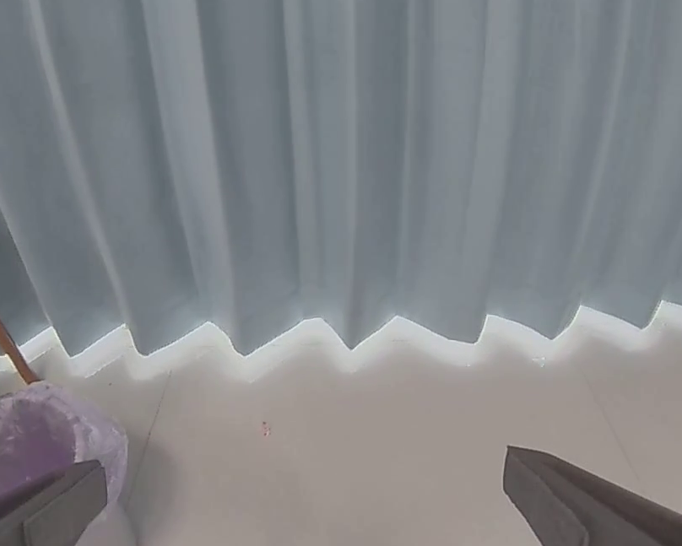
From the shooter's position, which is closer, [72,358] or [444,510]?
[444,510]

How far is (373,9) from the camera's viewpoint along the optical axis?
50.8 cm

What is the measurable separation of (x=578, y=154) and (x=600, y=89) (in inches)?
4.24

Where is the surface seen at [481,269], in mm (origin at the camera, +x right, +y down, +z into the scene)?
(242, -6, 740)

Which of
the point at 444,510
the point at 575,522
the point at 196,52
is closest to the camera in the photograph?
the point at 575,522

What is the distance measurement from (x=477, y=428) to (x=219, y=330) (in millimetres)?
551

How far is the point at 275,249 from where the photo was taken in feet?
2.51

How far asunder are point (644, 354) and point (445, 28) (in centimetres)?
75.1

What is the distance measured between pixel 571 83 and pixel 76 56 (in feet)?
2.38

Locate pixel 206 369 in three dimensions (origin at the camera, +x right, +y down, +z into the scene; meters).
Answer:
(-0.269, 0.194, 0.845)

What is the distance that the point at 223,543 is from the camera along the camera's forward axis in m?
0.55

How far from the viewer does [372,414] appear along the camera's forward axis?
743 mm

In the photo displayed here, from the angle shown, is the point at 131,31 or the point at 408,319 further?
the point at 408,319

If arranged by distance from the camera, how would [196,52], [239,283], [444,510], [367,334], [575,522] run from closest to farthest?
[575,522], [196,52], [444,510], [239,283], [367,334]

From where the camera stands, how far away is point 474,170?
64.2cm

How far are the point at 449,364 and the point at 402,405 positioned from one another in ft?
0.46

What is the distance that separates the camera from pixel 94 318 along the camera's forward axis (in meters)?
0.84

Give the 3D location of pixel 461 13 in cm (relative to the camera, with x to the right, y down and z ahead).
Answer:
(16.7, -34.9, 52.8)

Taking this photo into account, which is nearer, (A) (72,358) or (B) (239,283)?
(B) (239,283)

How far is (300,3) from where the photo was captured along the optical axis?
55.2cm

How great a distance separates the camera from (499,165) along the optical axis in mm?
625

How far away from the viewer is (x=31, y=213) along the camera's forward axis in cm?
66.5

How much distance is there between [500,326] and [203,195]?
0.66m
